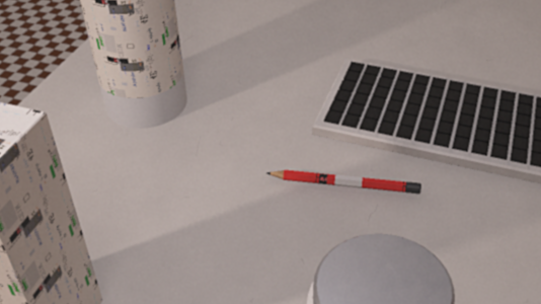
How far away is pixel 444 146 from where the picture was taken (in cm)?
67.2

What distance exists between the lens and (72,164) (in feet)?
2.262

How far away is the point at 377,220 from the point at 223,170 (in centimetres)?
16.0

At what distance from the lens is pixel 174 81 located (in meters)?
0.713

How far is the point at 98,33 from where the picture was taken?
0.658 metres

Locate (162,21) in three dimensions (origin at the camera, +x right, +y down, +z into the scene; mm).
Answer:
(-103, -125, 660)

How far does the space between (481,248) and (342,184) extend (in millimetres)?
140

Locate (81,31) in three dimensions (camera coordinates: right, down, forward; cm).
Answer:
(-69.6, -44.4, 256.3)

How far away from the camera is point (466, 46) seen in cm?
82.9

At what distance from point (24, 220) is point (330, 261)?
0.637 feet

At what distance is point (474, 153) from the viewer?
26.17 inches

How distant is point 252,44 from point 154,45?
7.82 inches

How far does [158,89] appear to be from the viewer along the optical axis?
2.302ft

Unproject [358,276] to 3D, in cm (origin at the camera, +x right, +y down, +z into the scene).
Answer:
(5.0, 7.1, 39.0)

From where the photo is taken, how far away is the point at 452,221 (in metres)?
0.619

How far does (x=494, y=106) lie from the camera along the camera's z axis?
28.07 inches
